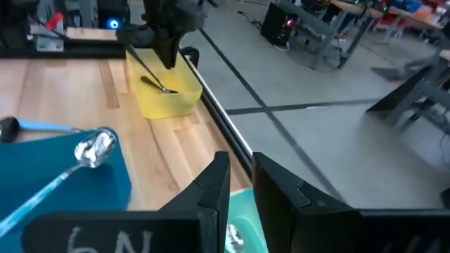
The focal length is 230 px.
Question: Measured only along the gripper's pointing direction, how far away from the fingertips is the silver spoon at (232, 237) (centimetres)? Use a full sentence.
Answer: The remaining forward travel before the fingers are even with the silver spoon at (232, 237) is 14.5 cm.

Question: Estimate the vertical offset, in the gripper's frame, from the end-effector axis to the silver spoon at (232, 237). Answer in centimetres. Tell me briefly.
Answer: Go 19.9 cm down.

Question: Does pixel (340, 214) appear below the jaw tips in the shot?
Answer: Yes.

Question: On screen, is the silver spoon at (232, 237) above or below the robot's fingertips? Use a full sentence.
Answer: In the shot, the silver spoon at (232, 237) is below the robot's fingertips.

